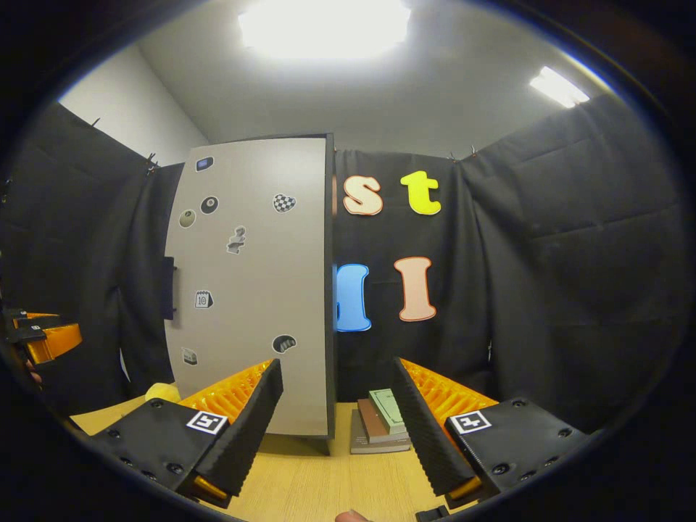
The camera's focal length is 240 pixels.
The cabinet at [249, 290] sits 0.362 m from the camera.
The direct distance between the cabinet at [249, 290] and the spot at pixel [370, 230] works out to 0.770 m.
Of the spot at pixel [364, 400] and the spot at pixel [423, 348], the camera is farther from the spot at pixel [423, 348].
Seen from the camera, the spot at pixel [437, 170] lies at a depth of 1.133 m.
